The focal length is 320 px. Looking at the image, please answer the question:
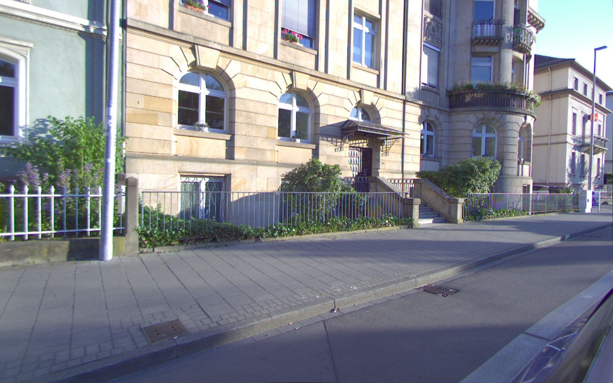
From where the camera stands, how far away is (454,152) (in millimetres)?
17647

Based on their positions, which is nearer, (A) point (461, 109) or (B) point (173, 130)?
(B) point (173, 130)

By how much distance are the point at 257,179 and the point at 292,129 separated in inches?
192

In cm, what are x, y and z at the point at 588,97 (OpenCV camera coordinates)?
(2780, -843, 3084)

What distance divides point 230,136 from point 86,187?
205 inches

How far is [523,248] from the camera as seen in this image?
796cm

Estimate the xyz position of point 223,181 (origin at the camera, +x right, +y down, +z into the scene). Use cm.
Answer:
(-263, -20, 1062)

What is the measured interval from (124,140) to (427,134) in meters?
17.0

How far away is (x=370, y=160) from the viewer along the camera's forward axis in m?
14.8

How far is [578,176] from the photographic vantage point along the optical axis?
30.2 meters

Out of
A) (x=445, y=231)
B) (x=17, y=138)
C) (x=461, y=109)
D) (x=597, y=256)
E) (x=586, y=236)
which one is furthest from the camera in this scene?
(x=461, y=109)

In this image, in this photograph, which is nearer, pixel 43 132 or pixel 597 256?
pixel 597 256

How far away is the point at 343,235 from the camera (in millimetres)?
8001

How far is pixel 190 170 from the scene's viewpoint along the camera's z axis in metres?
9.72

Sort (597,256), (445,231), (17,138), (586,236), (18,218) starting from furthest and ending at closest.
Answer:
(586,236), (445,231), (17,138), (597,256), (18,218)

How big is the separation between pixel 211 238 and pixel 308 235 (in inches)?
94.2

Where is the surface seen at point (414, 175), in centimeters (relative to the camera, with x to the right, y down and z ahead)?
(564, -60, 1593)

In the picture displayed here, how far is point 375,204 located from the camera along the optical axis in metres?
11.5

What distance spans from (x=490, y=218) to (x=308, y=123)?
830 centimetres

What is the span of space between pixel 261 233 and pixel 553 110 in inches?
1347

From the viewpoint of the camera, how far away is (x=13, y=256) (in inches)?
185

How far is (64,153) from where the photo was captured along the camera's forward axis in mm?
7195
